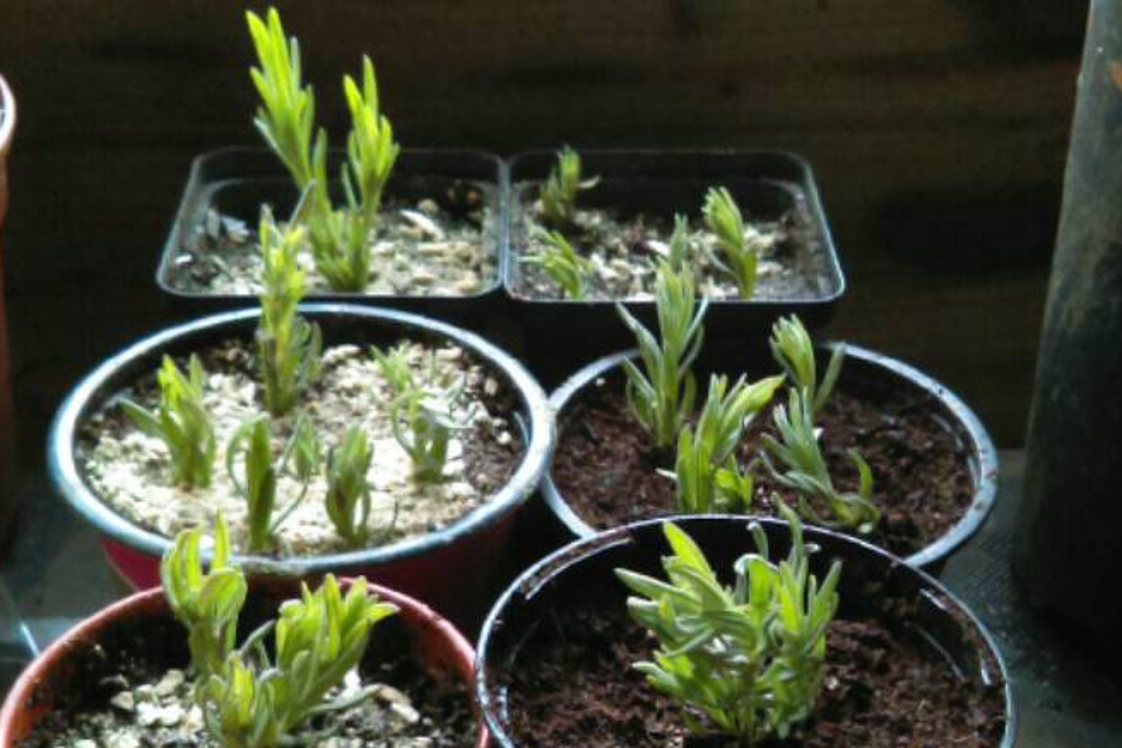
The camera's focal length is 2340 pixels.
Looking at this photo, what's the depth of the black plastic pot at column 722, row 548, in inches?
18.5 in or so.
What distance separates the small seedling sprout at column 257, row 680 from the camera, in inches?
Maybe 16.9 in.
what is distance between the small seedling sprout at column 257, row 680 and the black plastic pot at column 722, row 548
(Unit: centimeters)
Estimated: 10.1 cm.
